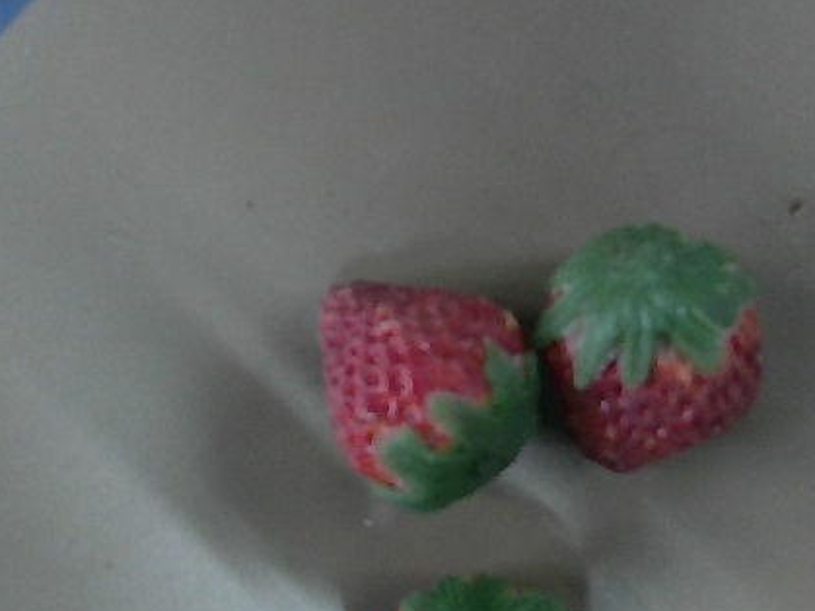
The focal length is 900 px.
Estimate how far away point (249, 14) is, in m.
0.137
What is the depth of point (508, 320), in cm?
12.9
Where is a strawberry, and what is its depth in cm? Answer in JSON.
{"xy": [646, 327], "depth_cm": 12.0}
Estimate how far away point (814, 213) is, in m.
0.145
